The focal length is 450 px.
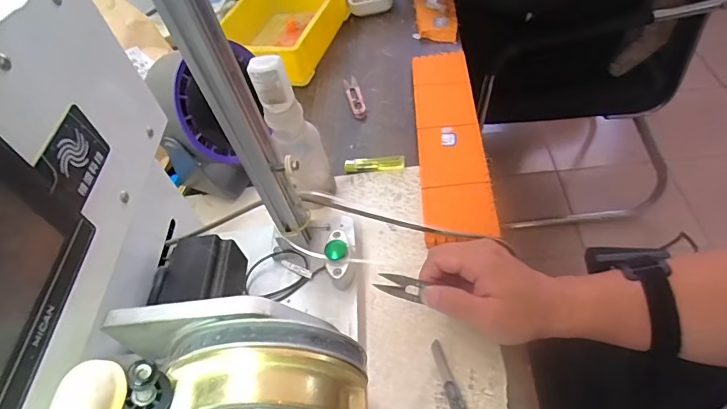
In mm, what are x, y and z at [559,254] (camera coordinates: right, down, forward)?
(526, 134, 1203)

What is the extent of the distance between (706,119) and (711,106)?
0.148 ft

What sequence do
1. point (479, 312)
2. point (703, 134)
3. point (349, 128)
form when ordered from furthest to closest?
point (703, 134) > point (349, 128) > point (479, 312)

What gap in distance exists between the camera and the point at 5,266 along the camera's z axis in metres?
0.213

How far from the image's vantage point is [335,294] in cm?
46.1

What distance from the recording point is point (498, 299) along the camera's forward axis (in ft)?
1.233

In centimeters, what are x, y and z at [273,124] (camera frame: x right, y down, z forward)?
(-9.5, -8.4, 47.1)

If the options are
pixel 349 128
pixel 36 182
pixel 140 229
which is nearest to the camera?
pixel 36 182

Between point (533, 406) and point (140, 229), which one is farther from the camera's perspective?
point (140, 229)

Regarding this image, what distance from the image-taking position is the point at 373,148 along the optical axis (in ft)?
2.012

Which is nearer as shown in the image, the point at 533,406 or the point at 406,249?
the point at 533,406

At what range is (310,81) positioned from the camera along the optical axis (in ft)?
2.348

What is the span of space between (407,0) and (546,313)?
648 mm

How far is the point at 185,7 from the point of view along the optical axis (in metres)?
0.286

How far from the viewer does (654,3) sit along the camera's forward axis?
861 mm

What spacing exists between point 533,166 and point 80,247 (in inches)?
54.97

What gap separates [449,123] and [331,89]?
0.210 m

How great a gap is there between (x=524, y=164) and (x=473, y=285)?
1173mm

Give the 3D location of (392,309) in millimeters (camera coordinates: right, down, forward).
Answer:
(30, 108, 462)

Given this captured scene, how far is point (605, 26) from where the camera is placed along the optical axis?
799 mm

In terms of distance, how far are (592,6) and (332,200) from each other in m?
0.657

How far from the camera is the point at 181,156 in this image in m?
0.526

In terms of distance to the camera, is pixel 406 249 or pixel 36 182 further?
pixel 406 249
